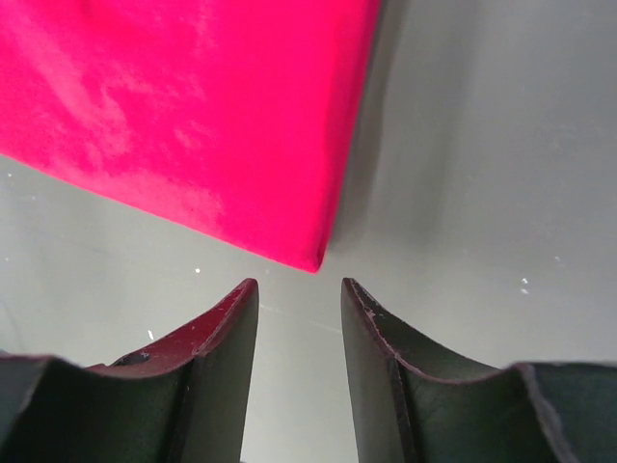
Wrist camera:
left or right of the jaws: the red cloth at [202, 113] It's left for the red cloth at [202, 113].
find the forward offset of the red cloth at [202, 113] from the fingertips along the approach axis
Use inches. Around 2.4 in forward.
